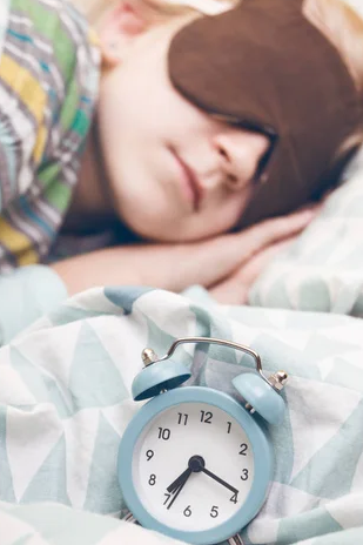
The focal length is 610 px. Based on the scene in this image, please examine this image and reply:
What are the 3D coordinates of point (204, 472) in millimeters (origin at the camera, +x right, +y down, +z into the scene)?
(17, 148, 447)

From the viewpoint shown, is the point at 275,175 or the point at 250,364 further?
the point at 275,175

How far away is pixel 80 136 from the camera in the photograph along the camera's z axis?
0.83m

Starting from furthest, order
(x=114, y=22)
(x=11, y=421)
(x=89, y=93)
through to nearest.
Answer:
1. (x=114, y=22)
2. (x=89, y=93)
3. (x=11, y=421)

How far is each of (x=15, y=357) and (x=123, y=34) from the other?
2.10ft

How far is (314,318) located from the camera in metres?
0.61

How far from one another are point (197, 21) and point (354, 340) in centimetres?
51

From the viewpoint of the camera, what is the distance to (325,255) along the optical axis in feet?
2.48

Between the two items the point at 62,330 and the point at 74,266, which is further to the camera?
the point at 74,266

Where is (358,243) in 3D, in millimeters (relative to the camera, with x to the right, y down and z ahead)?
(215, -35, 741)

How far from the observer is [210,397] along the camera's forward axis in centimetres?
45

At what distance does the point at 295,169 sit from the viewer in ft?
2.82

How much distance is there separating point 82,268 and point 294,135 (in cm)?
34

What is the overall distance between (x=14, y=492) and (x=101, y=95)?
1.89 ft

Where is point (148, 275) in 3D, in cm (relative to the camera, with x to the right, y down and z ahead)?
(-5, 0, 87)

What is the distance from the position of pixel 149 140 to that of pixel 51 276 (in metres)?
0.22

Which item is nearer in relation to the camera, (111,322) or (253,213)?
(111,322)

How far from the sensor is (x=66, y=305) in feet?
1.83

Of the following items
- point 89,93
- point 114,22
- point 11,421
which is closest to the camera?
point 11,421

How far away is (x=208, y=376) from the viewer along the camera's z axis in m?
0.49

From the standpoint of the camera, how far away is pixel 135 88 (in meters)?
0.82

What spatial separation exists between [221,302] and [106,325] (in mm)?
329

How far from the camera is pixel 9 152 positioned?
719 millimetres
